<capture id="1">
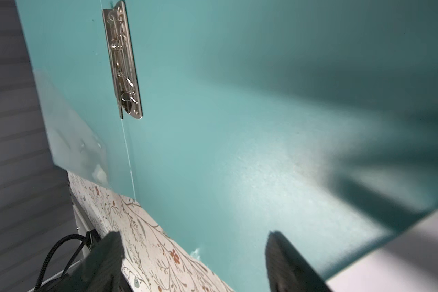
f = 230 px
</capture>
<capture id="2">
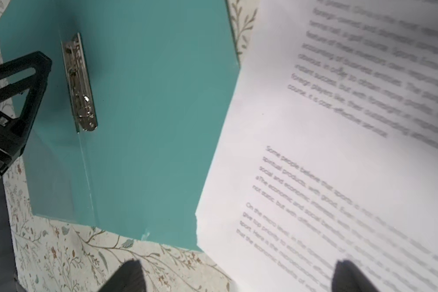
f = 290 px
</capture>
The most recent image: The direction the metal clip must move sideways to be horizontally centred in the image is right.
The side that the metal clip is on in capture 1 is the left.
